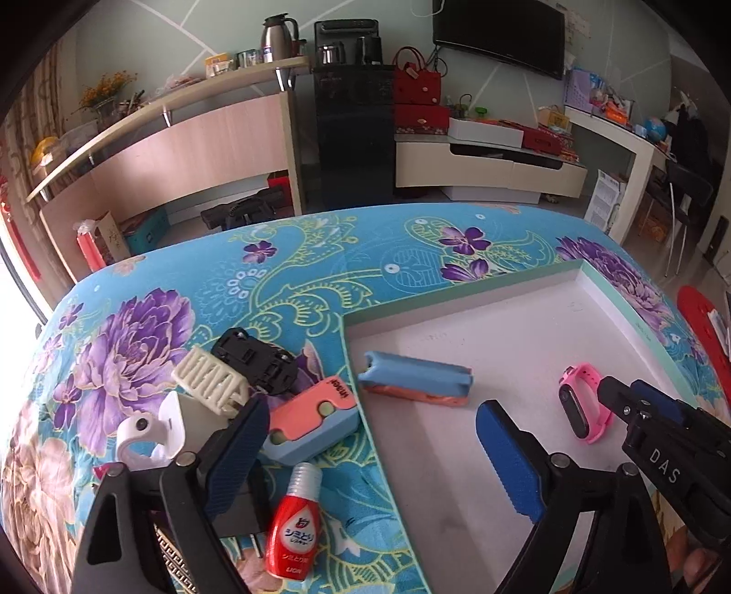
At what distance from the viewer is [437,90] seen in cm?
101.4

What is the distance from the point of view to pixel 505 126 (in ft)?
3.569

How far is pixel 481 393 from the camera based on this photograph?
190 mm

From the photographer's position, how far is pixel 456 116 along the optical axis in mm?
1195

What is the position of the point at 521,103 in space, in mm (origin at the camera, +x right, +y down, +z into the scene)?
(965, -1405, 1188)

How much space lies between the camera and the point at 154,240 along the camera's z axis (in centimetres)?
117.7

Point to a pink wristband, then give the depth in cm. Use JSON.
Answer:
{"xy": [582, 402], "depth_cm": 15.3}

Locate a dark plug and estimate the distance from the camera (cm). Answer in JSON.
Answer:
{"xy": [242, 516], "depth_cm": 11.5}

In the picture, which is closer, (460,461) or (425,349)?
(460,461)

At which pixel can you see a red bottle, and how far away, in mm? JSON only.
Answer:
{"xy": [292, 525], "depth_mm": 119}

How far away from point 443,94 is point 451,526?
5.677 feet

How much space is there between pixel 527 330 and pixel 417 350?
0.107 meters

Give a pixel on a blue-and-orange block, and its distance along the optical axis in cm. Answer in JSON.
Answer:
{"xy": [415, 379], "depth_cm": 16.1}

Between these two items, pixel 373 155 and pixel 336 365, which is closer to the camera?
pixel 336 365

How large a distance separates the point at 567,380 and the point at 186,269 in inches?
16.57

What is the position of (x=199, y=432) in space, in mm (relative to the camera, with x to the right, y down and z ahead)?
(-101, 64, 134)

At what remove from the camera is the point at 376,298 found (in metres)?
0.260

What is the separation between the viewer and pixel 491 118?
1.258 metres

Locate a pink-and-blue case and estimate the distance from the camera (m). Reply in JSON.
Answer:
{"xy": [310, 425], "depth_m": 0.165}

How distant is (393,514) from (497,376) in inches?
4.97

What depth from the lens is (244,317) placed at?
0.245m

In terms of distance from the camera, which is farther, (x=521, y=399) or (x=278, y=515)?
(x=521, y=399)
